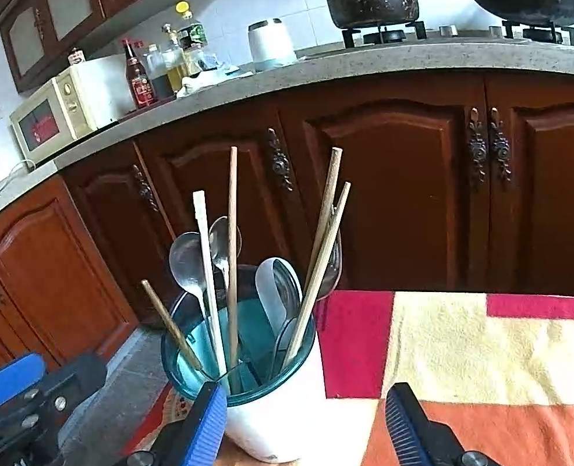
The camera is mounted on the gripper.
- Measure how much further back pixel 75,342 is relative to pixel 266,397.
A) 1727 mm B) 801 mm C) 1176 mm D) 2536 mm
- B
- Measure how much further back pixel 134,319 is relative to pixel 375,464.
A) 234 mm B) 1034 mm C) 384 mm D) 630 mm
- B
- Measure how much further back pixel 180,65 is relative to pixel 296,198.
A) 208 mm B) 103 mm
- A
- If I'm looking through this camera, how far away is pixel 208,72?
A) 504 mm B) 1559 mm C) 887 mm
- C
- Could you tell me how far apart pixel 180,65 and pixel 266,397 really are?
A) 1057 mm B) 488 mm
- A
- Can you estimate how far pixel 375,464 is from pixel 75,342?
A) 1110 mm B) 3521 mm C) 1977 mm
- A
